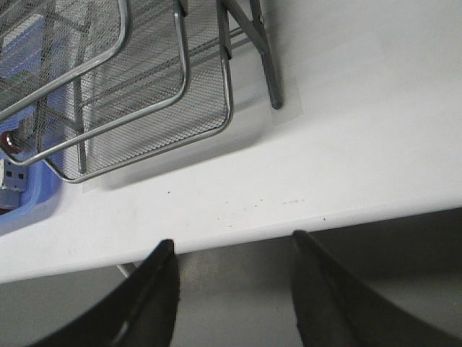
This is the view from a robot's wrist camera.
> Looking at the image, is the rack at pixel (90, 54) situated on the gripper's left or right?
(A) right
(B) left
B
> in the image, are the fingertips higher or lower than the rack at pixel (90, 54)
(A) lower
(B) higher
A
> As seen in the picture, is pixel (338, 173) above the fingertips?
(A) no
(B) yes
B
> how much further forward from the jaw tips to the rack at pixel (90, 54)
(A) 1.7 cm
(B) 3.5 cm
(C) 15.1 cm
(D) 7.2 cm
C
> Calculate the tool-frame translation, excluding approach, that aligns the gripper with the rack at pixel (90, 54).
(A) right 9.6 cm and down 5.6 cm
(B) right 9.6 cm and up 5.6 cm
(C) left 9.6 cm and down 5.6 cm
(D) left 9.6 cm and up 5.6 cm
D
